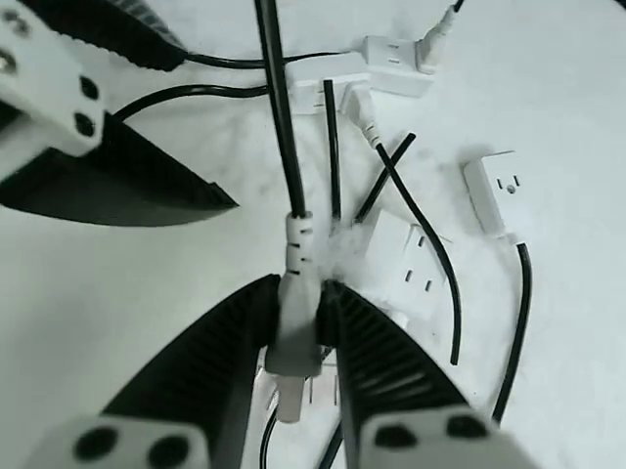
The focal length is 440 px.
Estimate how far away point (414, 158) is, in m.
0.286
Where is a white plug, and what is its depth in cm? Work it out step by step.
Position in the image: (496, 181)
Edges: (488, 156), (516, 243)
Apparent span = sqrt((516 - 488)**2 + (243 - 156)**2) = 91 px
Real span ~ 5.5 cm
Distance from the camera = focal length * real span / apparent span = 440 * 5.5 / 91 = 26.6 cm
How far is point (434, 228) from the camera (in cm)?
27.2
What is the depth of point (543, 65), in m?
0.334
